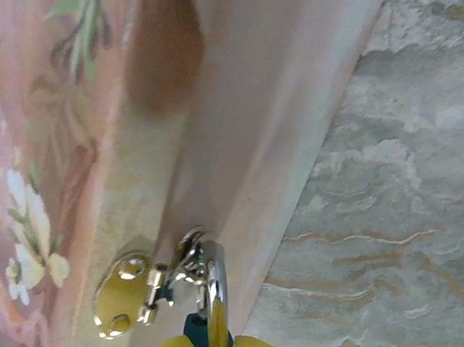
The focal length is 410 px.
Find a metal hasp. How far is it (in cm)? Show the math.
Location: (131, 292)
Edges: (93, 304), (226, 297)
Apparent size = √((226 - 93)² + (304 - 297)²) = 133 px
Actual size ≈ 2.7 cm
Distance = focal length × actual size / apparent size = 410 × 2.7 / 133 = 8.3 cm
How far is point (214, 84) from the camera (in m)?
0.073
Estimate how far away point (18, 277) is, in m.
0.098
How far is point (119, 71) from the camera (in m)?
0.062
